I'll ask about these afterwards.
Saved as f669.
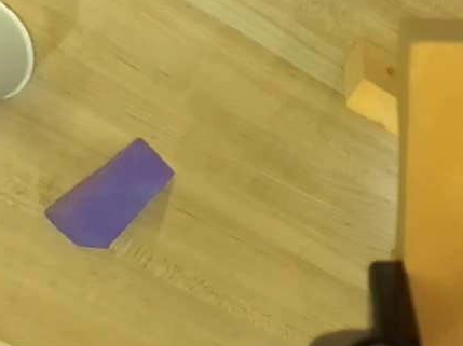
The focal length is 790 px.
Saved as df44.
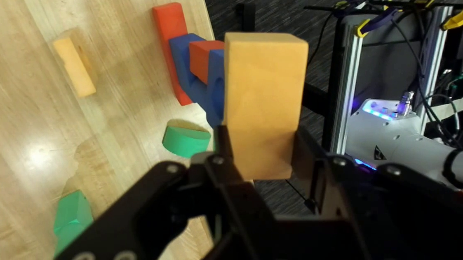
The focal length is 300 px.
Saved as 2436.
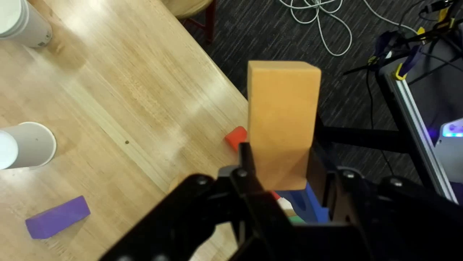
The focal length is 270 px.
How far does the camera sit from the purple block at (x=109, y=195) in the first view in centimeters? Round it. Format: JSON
{"result_cm": 56}
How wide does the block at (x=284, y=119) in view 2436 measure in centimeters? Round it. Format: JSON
{"result_cm": 4}
